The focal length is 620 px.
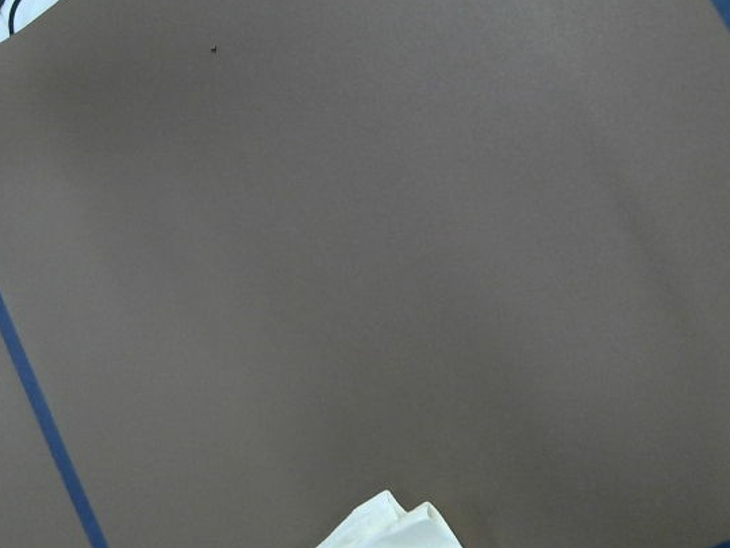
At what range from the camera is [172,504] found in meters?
0.334

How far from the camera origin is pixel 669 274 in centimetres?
27.0

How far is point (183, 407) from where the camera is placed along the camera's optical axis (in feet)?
1.094

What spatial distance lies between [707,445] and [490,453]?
9.2cm

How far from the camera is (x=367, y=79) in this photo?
31.0 centimetres

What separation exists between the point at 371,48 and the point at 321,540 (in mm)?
246

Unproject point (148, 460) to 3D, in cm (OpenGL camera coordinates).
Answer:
(-11.7, -10.1, -33.8)

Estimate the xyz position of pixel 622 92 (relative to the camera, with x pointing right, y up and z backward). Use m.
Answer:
(0.114, 0.080, -0.277)

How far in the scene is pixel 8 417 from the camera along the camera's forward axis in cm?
36.4

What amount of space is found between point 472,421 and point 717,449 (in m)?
0.104

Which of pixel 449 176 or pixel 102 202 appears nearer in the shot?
pixel 449 176

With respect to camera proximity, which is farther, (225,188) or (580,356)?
(225,188)

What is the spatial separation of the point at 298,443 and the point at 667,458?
17.2 cm

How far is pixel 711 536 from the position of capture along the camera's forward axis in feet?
0.859

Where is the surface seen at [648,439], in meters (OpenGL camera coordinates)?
(0.124, -0.072, -0.270)

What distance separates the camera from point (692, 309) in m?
0.267

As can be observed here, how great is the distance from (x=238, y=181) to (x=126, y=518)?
7.61 inches

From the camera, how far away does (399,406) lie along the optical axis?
0.989ft

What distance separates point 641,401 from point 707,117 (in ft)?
0.413

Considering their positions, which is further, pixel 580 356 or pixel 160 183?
pixel 160 183

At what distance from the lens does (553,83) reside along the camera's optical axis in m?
0.285

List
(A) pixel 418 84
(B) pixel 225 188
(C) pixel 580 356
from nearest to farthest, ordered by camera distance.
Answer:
(C) pixel 580 356 → (A) pixel 418 84 → (B) pixel 225 188

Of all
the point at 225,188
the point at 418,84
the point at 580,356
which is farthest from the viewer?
the point at 225,188
